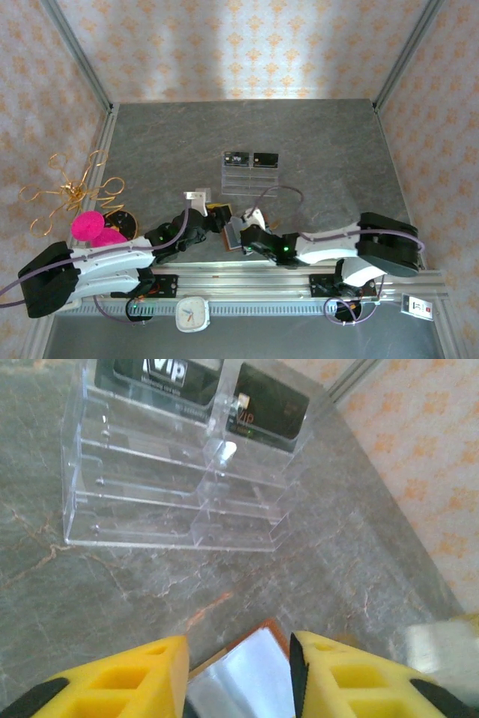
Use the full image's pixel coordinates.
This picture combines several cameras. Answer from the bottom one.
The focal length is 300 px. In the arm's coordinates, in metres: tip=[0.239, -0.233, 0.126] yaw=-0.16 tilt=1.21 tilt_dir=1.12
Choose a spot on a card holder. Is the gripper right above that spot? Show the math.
Card holder: pixel (153, 483)
Spot straight below the gripper: (121, 698)
Offset right in the picture ≈ -0.019 m (as if seen from straight overhead; perspective puts the point's pixel right of the landing spot)
Offset up in the picture ≈ 0.141 m
Picture right, in the arm's axes = (cos(yaw), sin(yaw)) = (cos(-0.16), sin(-0.16)) = (0.987, -0.159)
Picture up, in the arm's axes = (-sin(yaw), cos(yaw)) = (0.159, 0.987)
Move = offset right * picture right + offset up * picture up = -0.019 * (0.987, -0.159) + 0.141 * (0.159, 0.987) = (0.004, 0.142) m
Target = tip + move = (0.239, -0.233) + (0.004, 0.142) = (0.243, -0.091) m
Distance to move = sqrt(0.004^2 + 0.142^2) = 0.142 m
Lined up (within 0.02 m)? 0.142 >= 0.02, so no
